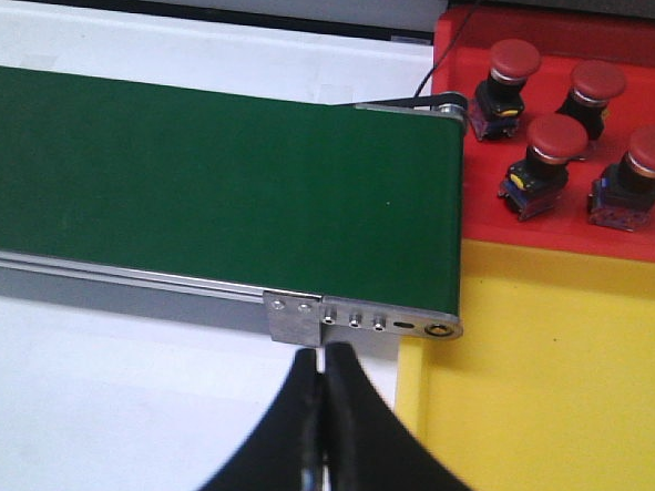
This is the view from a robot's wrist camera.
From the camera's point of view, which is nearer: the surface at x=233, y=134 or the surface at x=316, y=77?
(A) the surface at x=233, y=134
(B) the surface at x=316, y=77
(A) the surface at x=233, y=134
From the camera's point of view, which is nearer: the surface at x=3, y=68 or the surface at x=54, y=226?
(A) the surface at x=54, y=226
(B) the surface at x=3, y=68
(A) the surface at x=54, y=226
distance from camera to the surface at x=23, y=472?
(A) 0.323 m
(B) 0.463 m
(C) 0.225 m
(A) 0.323 m
